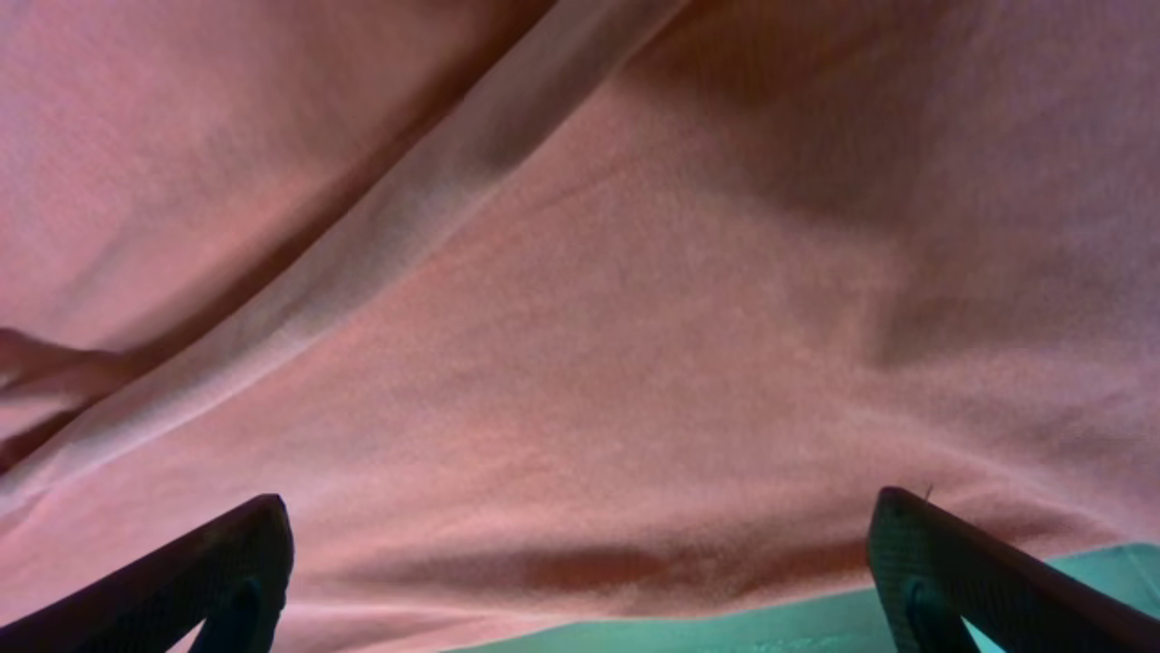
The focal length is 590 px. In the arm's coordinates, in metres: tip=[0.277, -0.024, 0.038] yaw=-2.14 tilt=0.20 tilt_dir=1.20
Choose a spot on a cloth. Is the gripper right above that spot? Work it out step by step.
Cloth: at (566, 282)
Spot straight below the gripper: (618, 375)
Offset right in the image ~ -0.012 m
Offset up in the image ~ 0.023 m
Image right, in the arm's axes = (cos(yaw), sin(yaw)) = (cos(-2.14), sin(-2.14)) = (-0.539, -0.842)
Image up, in the arm's axes = (-sin(yaw), cos(yaw)) = (0.842, -0.539)
Move = offset right * image right + offset up * image up = -0.012 * (-0.539, -0.842) + 0.023 * (0.842, -0.539) = (0.026, -0.002) m
New position = tip + move = (0.277, -0.024) + (0.026, -0.002) = (0.303, -0.026) m
Length of the move = sqrt(0.026**2 + (-0.002)**2) = 0.026 m
Lined up (within 0.02 m)? 0.026 >= 0.02, so no
